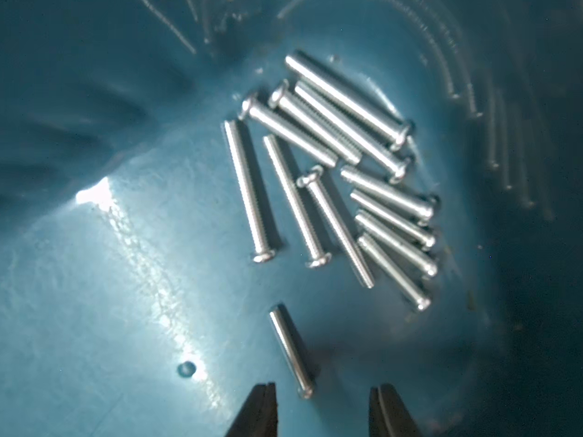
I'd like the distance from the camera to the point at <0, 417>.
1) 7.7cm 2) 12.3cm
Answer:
2
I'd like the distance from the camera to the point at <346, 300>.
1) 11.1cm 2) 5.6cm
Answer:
1
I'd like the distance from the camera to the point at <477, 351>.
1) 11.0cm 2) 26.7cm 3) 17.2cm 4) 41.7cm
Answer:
1
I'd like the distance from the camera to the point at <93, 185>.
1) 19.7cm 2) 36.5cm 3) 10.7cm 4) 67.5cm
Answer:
3
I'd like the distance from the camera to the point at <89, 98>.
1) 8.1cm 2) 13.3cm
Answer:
1
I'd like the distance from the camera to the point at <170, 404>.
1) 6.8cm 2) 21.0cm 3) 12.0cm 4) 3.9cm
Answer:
3
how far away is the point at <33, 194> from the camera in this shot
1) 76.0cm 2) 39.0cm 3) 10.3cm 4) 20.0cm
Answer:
3
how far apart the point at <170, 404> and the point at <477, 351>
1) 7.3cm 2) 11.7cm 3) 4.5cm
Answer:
2
